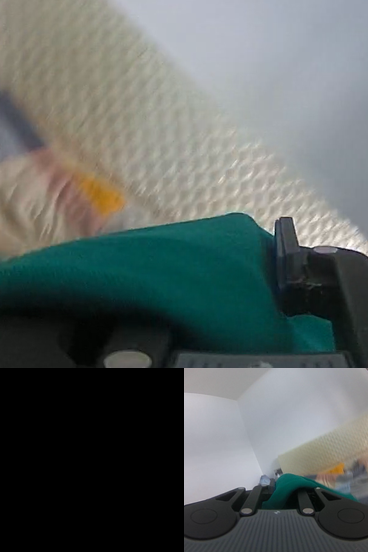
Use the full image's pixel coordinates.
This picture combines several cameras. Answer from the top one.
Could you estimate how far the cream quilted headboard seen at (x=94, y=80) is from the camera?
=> 140.1cm
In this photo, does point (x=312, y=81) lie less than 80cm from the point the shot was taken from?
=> no
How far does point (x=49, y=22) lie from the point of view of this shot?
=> 133.3cm
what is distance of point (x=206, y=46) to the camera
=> 161.9cm
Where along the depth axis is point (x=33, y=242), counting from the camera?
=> 98.3cm
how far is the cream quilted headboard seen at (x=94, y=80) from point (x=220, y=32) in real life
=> 52.3cm
